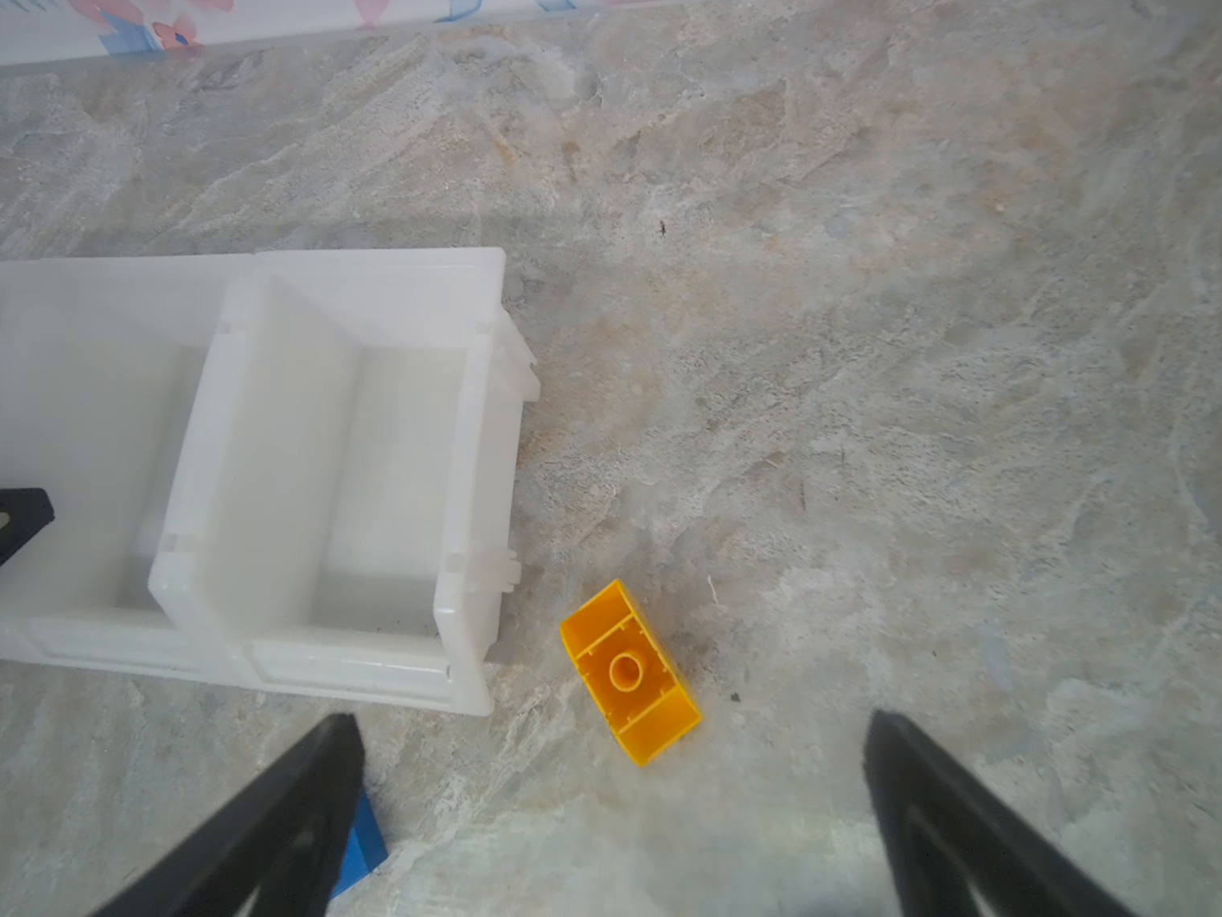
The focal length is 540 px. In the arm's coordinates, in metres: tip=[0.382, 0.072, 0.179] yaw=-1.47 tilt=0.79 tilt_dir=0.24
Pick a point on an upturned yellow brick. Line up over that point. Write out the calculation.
Upturned yellow brick: at (628, 670)
Spot straight below the gripper: (656, 678)
Error right in the image ≈ -0.012 m
Error up in the image ≈ 0.003 m
Image right, in the arm's axes = (cos(yaw), sin(yaw)) = (cos(-1.47), sin(-1.47)) = (0.101, -0.995)
Image up, in the arm's axes = (-sin(yaw), cos(yaw)) = (0.995, 0.101)
Move = error right × image right + error up × image up = -0.012 × (0.101, -0.995) + 0.003 × (0.995, 0.101) = (0.002, 0.012) m
New position = tip + move = (0.382, 0.072) + (0.002, 0.012) = (0.384, 0.084) m
Length of the move = √(0.002² + 0.012²) = 0.012 m
Already lined up (within 0.02 m)? 0.012 < 0.02, so yes
